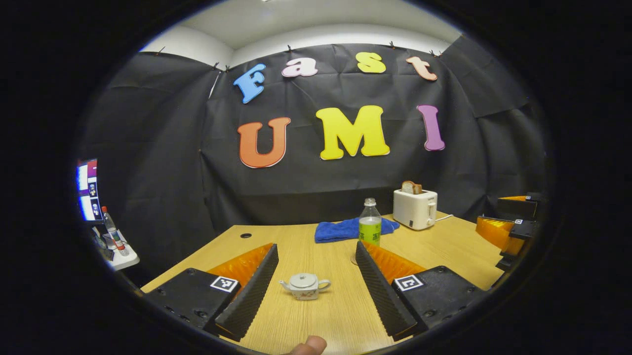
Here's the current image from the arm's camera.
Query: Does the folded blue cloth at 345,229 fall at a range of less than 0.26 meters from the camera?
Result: No
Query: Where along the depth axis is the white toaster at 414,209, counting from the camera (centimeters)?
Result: It's about 49.3 centimeters away.
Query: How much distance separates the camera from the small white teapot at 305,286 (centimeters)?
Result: 22.5 centimeters.
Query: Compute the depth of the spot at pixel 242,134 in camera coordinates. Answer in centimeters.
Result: The depth is 79.0 centimeters.
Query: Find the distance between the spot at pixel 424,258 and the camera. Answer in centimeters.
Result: 30.7 centimeters.
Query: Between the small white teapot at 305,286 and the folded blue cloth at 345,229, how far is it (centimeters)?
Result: 37.2 centimeters or so.
